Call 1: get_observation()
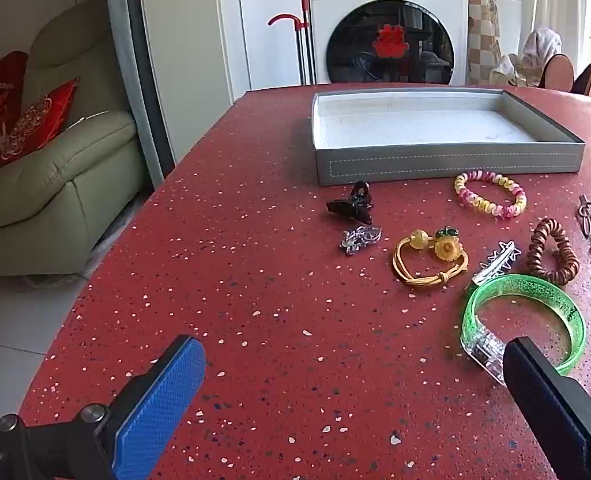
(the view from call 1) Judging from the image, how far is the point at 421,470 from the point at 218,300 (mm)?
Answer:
Approx. 160 mm
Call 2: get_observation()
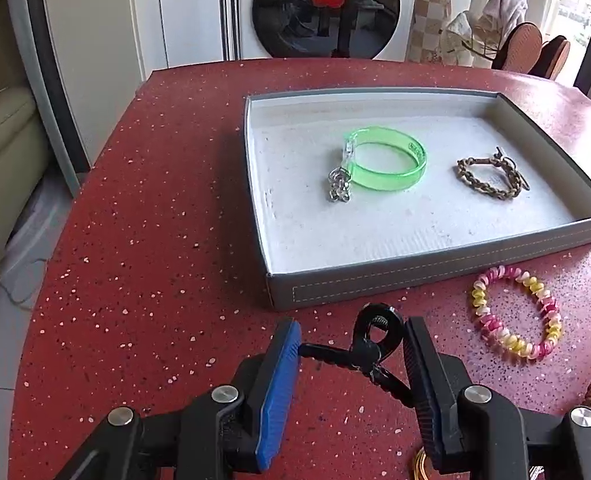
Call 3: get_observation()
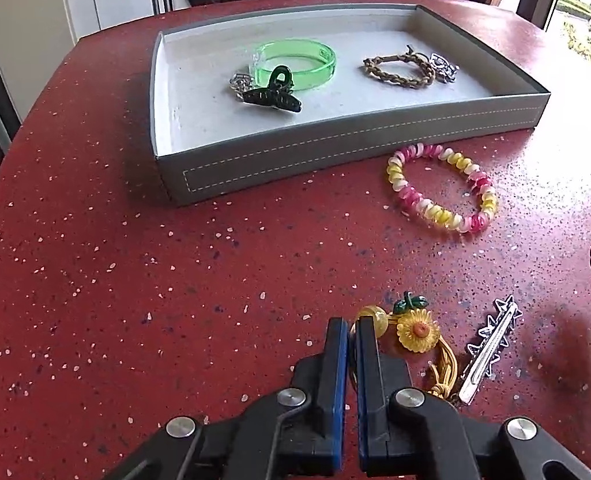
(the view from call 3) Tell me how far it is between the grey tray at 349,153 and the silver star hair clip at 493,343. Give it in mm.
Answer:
Approx. 130 mm
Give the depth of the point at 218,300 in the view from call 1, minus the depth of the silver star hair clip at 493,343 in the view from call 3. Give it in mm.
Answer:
100 mm
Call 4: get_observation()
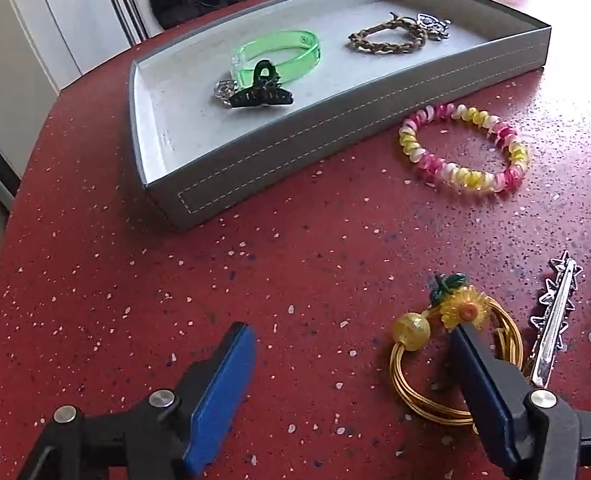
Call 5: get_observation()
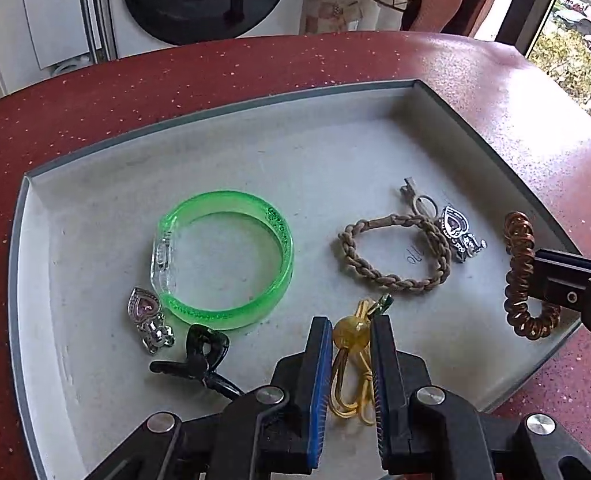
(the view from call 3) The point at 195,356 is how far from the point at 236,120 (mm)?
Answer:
Approx. 161 mm
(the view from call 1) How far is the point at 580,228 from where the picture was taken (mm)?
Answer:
Approx. 223 mm
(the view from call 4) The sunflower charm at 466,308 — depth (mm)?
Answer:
Approx. 113 mm
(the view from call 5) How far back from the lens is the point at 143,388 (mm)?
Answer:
Approx. 143 mm
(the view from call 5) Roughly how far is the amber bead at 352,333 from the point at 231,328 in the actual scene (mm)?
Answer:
Approx. 62 mm
